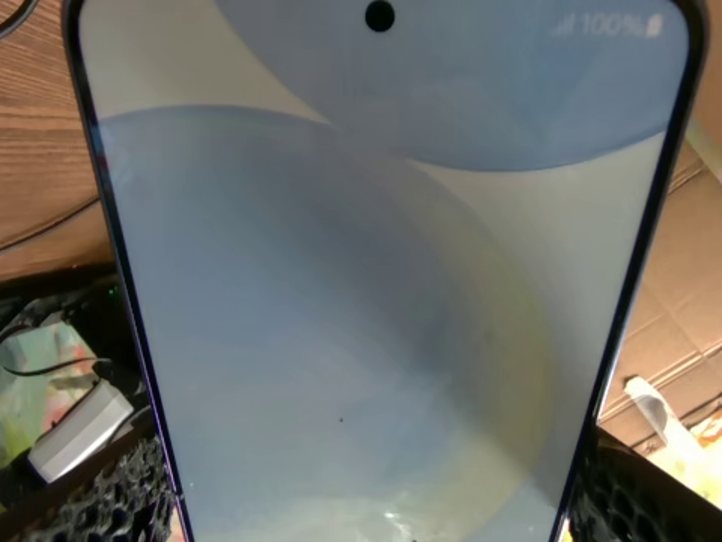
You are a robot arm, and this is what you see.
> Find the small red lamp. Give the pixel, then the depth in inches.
Not in the image
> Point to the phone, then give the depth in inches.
(379, 301), 3.0 inches
